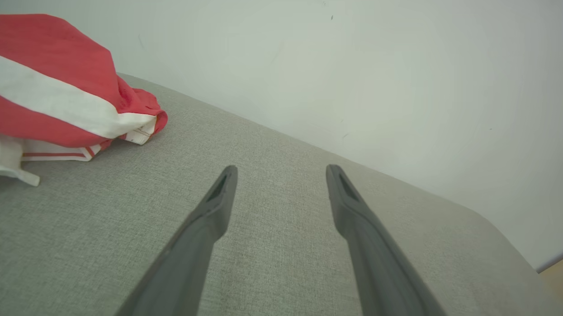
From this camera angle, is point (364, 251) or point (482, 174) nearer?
point (364, 251)

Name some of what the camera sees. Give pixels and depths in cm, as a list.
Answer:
- garment [57, 92]: 18.4 cm

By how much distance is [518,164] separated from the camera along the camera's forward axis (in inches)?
27.55

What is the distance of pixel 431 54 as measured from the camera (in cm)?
55.0

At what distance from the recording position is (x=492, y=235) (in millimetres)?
504

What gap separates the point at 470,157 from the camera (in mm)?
691

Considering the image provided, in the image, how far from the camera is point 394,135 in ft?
2.160

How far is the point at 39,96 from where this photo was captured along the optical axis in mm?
173

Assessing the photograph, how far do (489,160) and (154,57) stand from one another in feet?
3.455

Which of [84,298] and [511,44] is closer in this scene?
[84,298]

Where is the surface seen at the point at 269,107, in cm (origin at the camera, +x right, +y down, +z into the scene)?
(-3.3, -14.3, 62.1)

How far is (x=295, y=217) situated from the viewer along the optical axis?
27.1 cm

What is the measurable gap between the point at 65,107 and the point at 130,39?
1.554ft

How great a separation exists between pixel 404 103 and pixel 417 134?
0.370 feet

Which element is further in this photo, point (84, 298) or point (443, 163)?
point (443, 163)

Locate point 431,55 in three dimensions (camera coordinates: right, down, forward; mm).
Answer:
(379, -261, 551)

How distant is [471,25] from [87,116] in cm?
76.9

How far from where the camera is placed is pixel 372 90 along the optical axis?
59.6 centimetres
